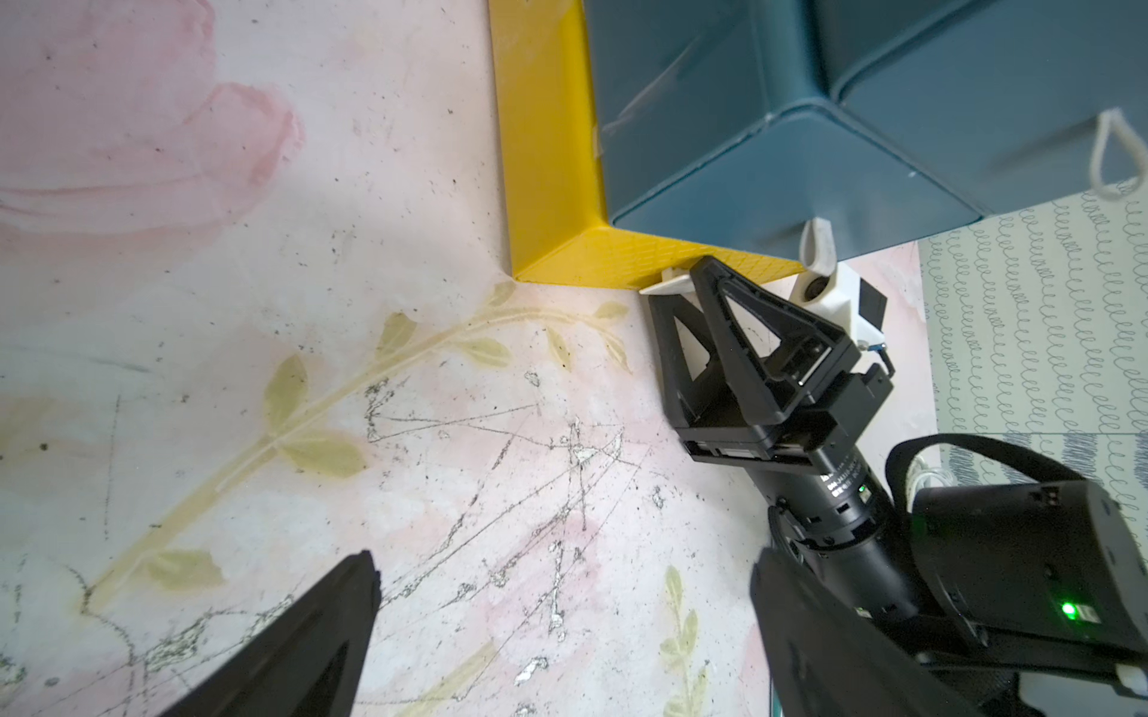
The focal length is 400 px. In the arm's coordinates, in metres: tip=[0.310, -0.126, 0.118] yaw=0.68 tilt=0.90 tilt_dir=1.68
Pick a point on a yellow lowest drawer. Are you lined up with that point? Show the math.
Yellow lowest drawer: at (568, 247)
Where the gripper would land if lowered vertically: (435, 523)
Gap right in the picture ≈ 0.029 m
Gap up in the picture ≈ 0.106 m
Picture right, in the arm's axes = (cos(yaw), sin(yaw)) = (cos(0.68), sin(0.68)) = (0.778, 0.629)
Picture up, in the arm's axes = (-sin(yaw), cos(yaw)) = (-0.629, 0.778)
Move = gap right × picture right + gap up × picture up = 0.029 × (0.778, 0.629) + 0.106 × (-0.629, 0.778) = (-0.044, 0.101) m
Target = tip + move = (0.310, -0.126) + (-0.044, 0.101) = (0.266, -0.025) m
Length of the move = √((-0.044)² + 0.101²) = 0.110 m
Lined up (within 0.02 m)? 0.110 ≥ 0.02, so no
